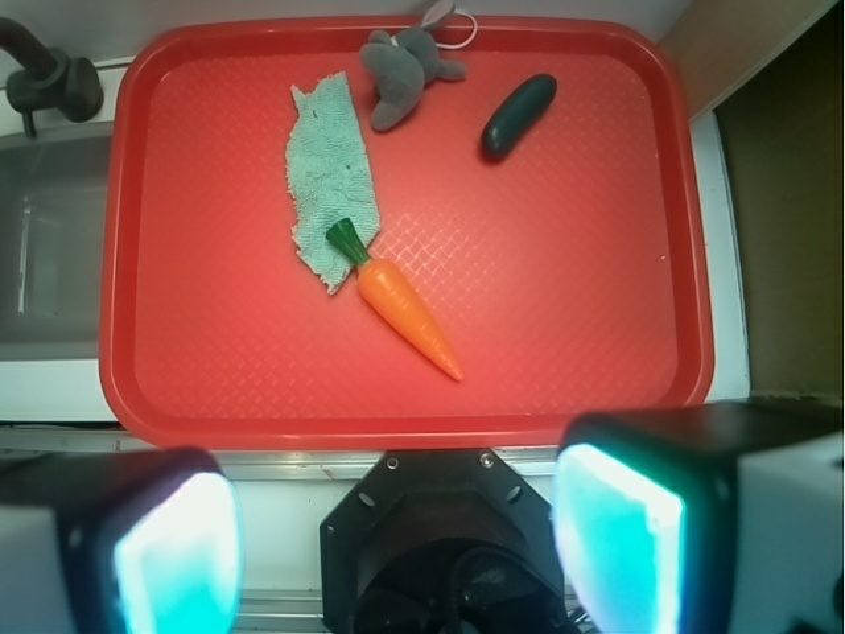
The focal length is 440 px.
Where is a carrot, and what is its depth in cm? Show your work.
Location: (408, 309)
Edges: (332, 225), (461, 379)
Size in the image = √((461 - 332)² + (379 - 225)²) = 201 px
True size ≈ 12.8 cm
Depth = focal length × true size / size in the image = 440 × 12.8 / 201 = 28.0 cm
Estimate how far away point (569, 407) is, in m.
0.292
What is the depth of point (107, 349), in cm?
27.8
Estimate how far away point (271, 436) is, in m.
0.276
